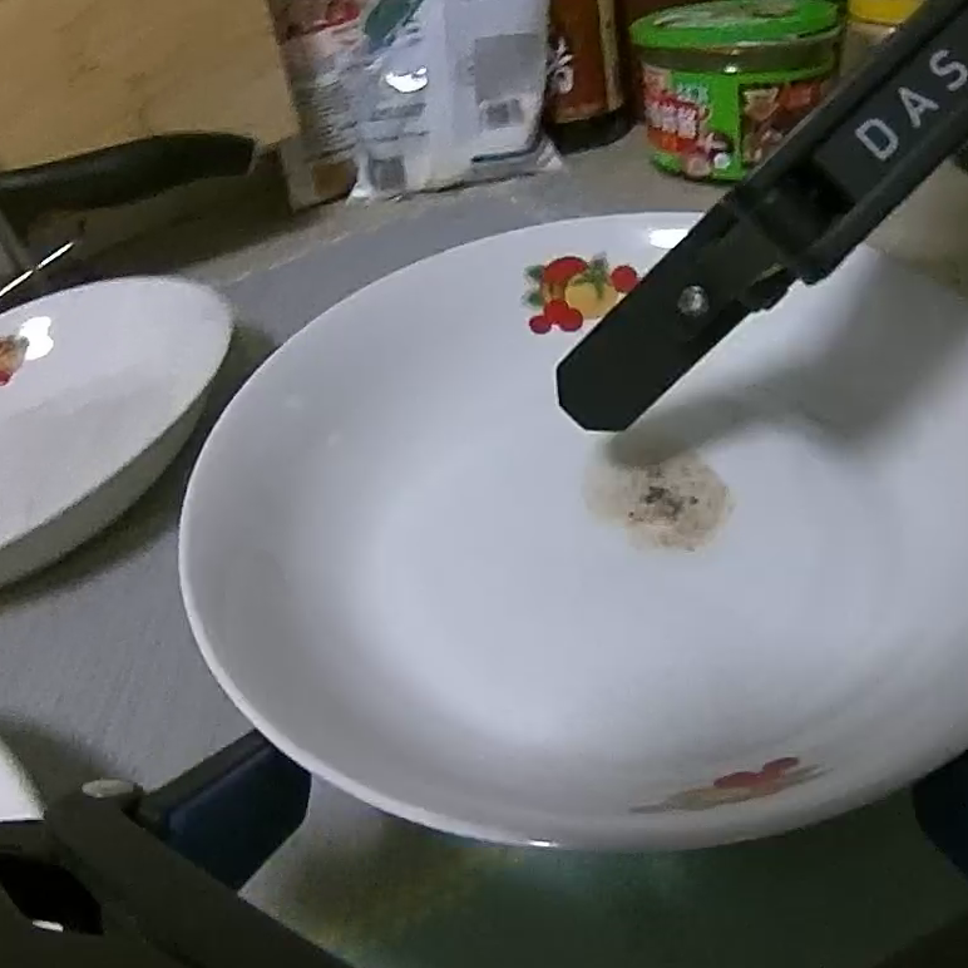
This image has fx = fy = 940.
Would a small pan to the right move the brown stain closer to the edge of the picture?
no
If only the right half of the picture were blacked out, would the green tub near (739, 85) be mostly blacked out too?
yes
In a smallest-to-largest lineup, would putting the plastic bag near (438, 42) before the brown stain be a mistake?
yes
After a left-right mirror of this image, would the brown stain sit in the right or left half?
left
